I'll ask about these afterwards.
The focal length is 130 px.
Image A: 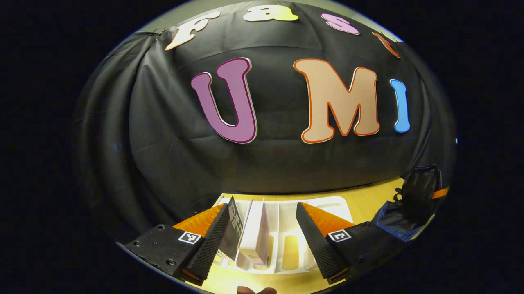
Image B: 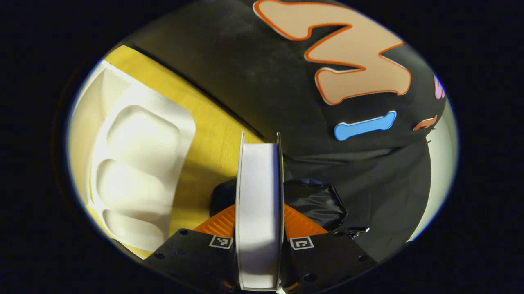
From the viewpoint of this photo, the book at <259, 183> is 11.6cm away.
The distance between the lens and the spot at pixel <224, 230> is 8.4cm.
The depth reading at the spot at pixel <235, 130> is 48.7cm.
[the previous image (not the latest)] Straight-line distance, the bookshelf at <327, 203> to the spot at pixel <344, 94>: 38.0cm.
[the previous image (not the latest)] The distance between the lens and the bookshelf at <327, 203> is 28.9cm.
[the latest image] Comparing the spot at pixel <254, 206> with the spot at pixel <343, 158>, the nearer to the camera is the spot at pixel <254, 206>.
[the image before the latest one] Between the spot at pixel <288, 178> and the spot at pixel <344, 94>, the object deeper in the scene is the spot at pixel <288, 178>.
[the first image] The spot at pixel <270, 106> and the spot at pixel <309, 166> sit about 28.7cm from each other.
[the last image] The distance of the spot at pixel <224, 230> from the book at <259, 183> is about 5.7cm.
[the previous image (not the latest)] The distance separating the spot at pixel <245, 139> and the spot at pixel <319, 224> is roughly 39.6cm.
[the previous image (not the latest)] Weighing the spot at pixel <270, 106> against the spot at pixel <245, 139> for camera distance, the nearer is the spot at pixel <270, 106>.
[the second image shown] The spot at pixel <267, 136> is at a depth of 54.3cm.
